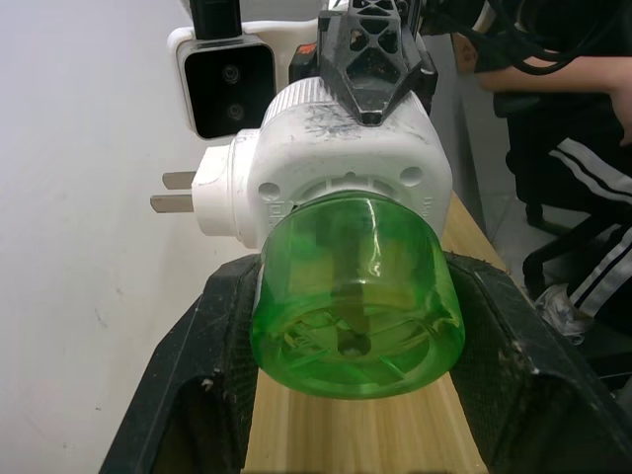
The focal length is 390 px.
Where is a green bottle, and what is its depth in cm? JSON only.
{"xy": [356, 318], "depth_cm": 7.1}
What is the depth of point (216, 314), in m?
0.069
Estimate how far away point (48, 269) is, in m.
0.254
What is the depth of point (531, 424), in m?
0.061
